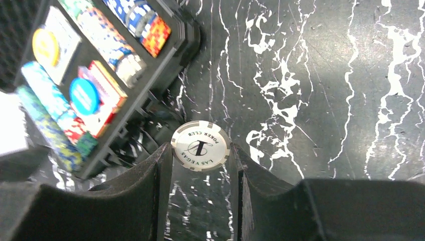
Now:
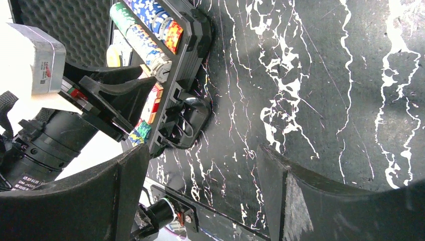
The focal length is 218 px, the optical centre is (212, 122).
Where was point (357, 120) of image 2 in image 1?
[350, 151]
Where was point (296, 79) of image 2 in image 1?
[294, 105]
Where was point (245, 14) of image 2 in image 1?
[244, 28]
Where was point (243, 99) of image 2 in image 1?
[227, 118]
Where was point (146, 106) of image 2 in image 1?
[96, 115]
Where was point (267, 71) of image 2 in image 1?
[262, 93]
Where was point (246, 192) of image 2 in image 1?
[217, 219]
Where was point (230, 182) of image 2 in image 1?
[197, 208]
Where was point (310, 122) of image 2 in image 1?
[302, 150]
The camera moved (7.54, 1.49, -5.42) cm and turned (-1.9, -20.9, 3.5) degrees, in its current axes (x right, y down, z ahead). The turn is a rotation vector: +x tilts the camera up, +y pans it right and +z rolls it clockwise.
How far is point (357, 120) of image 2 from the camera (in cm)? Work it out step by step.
Same point in image 1: (350, 151)
Lens distortion: small
Without the rotation = (350, 151) rotated by (1.9, 20.9, -3.5) degrees = (505, 139)
Parallax in x = 505 - 357 = 148 px
Pixels from centre = 505 - 212 = 293 px
Depth = (focal length · move right - pixels from centre · move ahead) / parallax = (218 · 7.54 - 293 · (-5.42)) / 148 = (1643.72 - (-1588.06)) / 148 = 3231.78 / 148 = 21.8 cm
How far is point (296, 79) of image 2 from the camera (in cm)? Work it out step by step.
Same point in image 1: (294, 105)
Lens distortion: small
Without the rotation = (294, 105) rotated by (1.9, 20.9, -3.5) degrees = (404, 83)
Parallax in x = 404 - 296 = 108 px
Pixels from centre = 404 - 212 = 192 px
Depth = (focal length · move right - pixels from centre · move ahead) / parallax = (218 · 7.54 - 192 · (-5.42)) / 108 = (1643.72 - (-1040.64)) / 108 = 2684.36 / 108 = 24.9 cm
